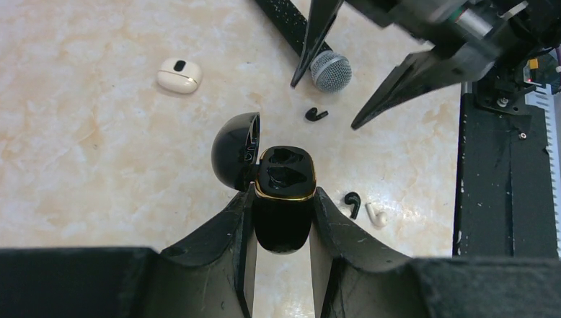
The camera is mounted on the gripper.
The image puts pixel column 404, row 115 at a depth of 422 mm.
Pixel column 19, row 1 has a depth from the camera of 445 mm.
The camera is separated from pixel column 91, row 37 by 431 mm.
The vector from pixel column 380, row 179 to pixel column 404, row 115 has a length of 102 mm.
The distance from the camera to pixel column 380, row 179 comes out to 384 mm.
